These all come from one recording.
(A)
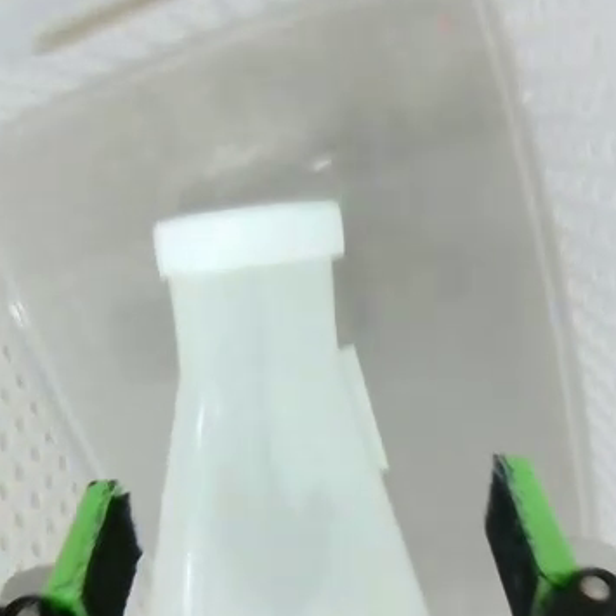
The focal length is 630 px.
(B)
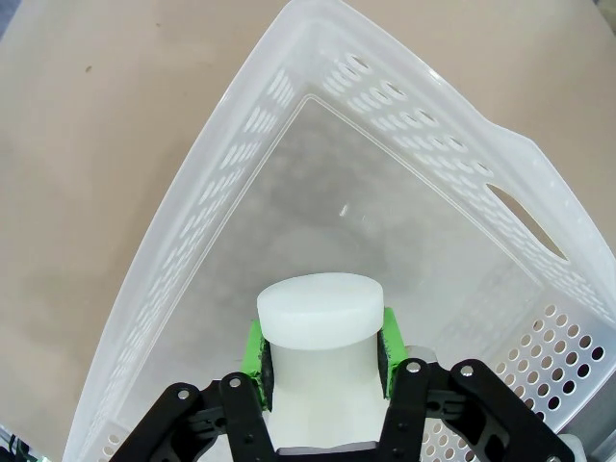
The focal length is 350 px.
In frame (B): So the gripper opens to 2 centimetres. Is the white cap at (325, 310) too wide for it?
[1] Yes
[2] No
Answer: [1] Yes
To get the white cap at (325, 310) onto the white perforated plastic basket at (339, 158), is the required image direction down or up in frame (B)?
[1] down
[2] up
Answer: [2] up
